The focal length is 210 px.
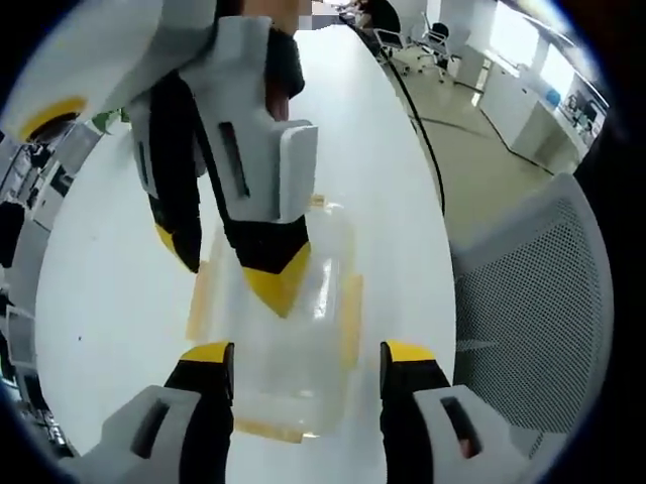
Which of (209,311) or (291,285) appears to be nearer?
(291,285)

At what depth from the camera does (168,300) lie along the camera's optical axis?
20.8 centimetres

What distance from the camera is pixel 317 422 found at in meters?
0.15

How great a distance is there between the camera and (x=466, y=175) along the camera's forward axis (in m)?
1.29

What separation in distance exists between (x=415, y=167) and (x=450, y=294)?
17.7 centimetres

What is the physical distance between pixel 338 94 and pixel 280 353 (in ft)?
1.46

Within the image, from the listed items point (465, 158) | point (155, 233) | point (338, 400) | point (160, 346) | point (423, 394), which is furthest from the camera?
point (465, 158)

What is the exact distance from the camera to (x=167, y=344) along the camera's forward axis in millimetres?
186

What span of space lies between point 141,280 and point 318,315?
0.804ft

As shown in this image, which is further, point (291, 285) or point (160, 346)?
point (160, 346)

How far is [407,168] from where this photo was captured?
0.867 feet

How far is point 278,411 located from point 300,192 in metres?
0.20

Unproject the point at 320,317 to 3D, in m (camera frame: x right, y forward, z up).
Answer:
(0.004, 0.196, -0.070)

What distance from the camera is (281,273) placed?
0.09 metres

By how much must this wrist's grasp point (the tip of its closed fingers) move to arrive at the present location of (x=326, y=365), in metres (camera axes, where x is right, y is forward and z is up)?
(0.012, 0.053, -0.063)

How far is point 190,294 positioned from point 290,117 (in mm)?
315

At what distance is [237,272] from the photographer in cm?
21.8

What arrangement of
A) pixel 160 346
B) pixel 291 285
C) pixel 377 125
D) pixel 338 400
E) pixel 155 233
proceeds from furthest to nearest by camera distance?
pixel 377 125 > pixel 155 233 > pixel 160 346 > pixel 338 400 > pixel 291 285

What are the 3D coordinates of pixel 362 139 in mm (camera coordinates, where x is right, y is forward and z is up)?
(69, 290, 157)

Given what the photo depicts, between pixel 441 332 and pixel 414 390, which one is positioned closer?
pixel 414 390

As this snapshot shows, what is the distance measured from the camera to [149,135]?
0.07m

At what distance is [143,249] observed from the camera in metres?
0.24

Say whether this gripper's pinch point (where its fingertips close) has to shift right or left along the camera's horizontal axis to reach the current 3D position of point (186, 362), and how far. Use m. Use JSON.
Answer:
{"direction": "left", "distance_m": 0.052}

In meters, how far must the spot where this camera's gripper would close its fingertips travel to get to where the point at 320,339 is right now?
0.07

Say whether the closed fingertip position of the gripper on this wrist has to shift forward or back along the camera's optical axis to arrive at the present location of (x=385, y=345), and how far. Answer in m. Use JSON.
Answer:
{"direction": "back", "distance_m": 0.018}

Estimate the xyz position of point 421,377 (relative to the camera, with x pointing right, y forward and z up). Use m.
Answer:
(0.046, 0.072, -0.058)

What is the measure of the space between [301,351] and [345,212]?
15.6 centimetres
